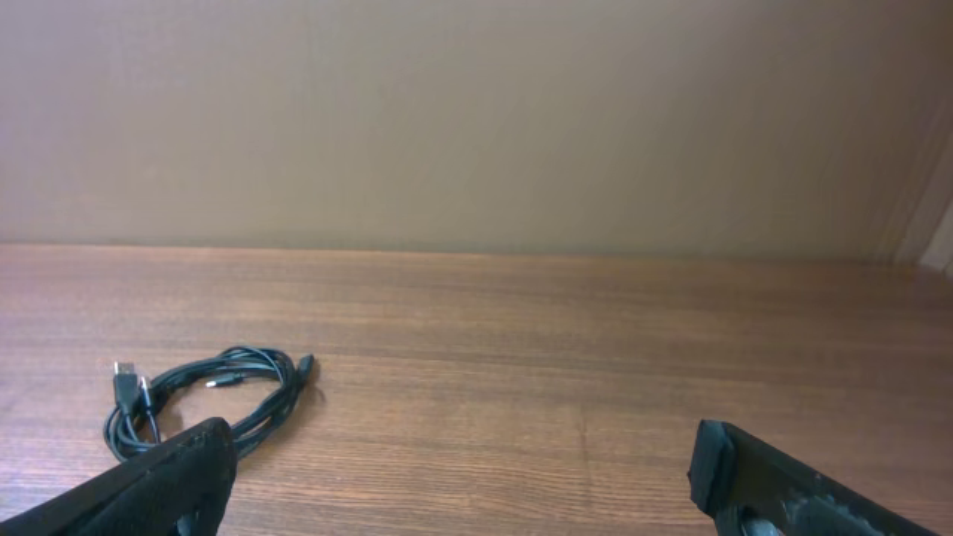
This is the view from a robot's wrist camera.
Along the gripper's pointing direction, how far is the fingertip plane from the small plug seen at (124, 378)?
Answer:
About 21.4 cm along the axis.
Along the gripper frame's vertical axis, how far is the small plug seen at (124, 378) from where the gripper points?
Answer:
The gripper should go 15.1 cm down.
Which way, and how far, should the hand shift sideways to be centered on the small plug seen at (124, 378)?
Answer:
25.9 cm to the left, more or less.
